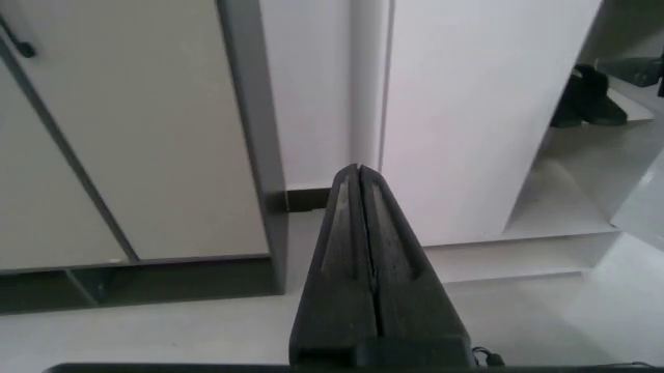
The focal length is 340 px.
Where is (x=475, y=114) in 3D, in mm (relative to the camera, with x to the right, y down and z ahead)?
(179, -96, 419)

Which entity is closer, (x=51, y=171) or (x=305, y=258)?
(x=51, y=171)

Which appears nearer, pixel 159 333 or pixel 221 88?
pixel 221 88

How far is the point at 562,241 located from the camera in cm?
68.9

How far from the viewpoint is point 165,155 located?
426 mm

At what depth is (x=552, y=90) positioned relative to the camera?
40.5 centimetres

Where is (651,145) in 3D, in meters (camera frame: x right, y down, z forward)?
(0.485, -0.070, 0.509)

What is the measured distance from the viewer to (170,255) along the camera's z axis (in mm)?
544

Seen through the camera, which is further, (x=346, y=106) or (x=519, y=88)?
(x=346, y=106)

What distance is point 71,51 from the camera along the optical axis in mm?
340

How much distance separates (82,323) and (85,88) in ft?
1.520

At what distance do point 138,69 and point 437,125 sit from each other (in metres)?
0.348

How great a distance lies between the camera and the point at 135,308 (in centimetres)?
62.6

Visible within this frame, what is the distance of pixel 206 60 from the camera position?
357 mm

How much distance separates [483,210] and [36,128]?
0.606m

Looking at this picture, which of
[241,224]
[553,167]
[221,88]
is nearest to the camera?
[221,88]

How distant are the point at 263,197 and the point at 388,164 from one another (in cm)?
18.2

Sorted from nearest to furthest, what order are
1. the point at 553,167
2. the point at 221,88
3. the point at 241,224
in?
1. the point at 221,88
2. the point at 241,224
3. the point at 553,167

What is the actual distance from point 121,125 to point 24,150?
0.421 feet

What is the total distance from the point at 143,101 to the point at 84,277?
384 mm

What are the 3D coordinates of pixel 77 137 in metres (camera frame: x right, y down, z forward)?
(-0.303, -0.065, 0.401)

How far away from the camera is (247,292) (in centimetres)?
63.0

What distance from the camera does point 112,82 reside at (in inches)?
14.27
